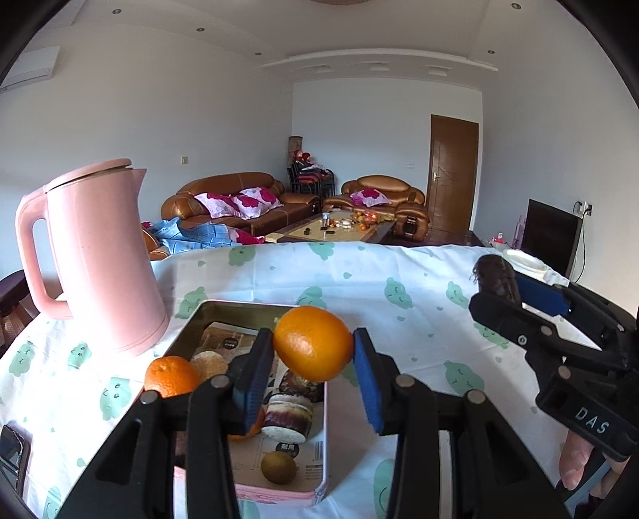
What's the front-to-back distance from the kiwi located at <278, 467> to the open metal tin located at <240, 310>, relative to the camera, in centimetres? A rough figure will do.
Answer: 15
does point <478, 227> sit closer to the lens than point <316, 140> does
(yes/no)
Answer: Yes
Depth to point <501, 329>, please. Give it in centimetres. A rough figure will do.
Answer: 9
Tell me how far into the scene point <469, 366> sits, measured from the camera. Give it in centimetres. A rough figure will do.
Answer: 23
